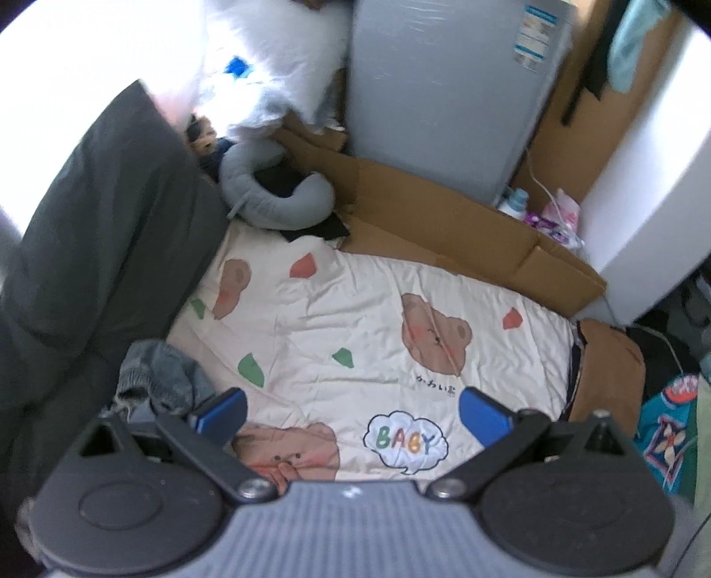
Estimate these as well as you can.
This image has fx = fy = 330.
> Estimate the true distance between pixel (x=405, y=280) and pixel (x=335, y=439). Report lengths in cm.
Best guess: 42.7 cm.
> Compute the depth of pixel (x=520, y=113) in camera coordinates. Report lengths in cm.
About 55.2 cm.
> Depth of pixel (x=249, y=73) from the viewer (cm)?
Its depth is about 69.0 cm.
